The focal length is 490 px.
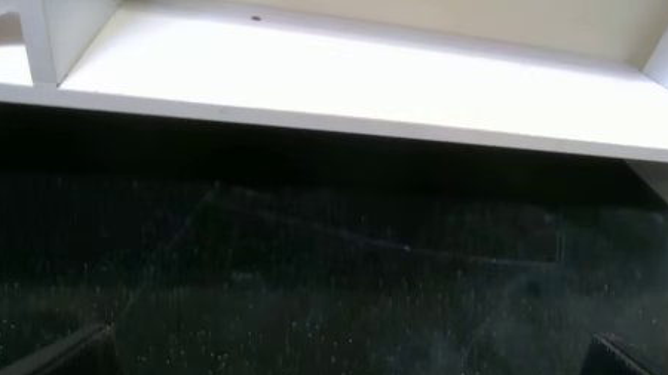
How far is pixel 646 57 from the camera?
532mm

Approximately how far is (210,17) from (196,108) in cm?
15.5

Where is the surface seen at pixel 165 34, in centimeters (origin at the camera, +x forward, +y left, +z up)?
(36.8, 12.6, 11.5)

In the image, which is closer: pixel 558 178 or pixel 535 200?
pixel 535 200

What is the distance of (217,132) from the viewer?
0.44 metres

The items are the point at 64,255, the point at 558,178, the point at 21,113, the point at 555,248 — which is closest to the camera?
the point at 64,255

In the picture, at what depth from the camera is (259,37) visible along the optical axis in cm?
39.6

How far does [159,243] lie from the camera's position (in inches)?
12.60

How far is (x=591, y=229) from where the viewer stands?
42.0cm

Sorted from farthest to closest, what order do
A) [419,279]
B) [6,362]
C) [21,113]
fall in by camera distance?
[21,113], [419,279], [6,362]

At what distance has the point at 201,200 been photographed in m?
0.36

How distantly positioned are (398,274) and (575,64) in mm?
322

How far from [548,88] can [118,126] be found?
37.6 cm

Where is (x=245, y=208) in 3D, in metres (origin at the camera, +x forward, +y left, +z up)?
(0.363, 0.065, -0.015)

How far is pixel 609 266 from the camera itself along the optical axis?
382 mm

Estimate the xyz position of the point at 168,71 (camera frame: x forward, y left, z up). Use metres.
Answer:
(0.317, 0.107, 0.075)

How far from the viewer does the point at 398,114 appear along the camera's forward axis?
1.067ft

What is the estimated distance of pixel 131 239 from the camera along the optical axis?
1.048ft

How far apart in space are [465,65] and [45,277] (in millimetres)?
355

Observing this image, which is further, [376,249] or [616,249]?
[616,249]

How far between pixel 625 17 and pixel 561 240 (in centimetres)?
27.7

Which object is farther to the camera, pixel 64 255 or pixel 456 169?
pixel 456 169

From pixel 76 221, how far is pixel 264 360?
0.16 m
